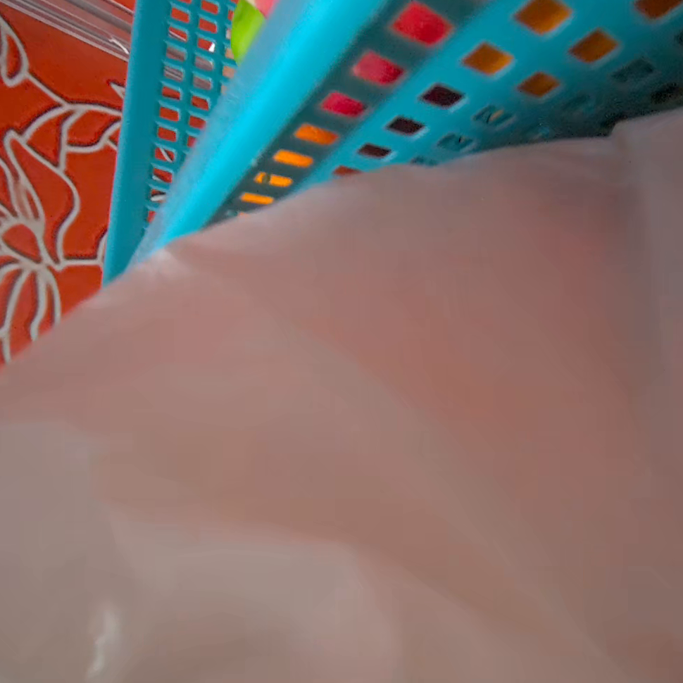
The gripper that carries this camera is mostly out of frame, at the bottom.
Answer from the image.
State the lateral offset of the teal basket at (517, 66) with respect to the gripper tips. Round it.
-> Right 2 centimeters
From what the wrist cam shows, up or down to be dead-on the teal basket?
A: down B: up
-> B: up
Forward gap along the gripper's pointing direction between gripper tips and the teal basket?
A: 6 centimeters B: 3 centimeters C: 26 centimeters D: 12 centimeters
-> B: 3 centimeters
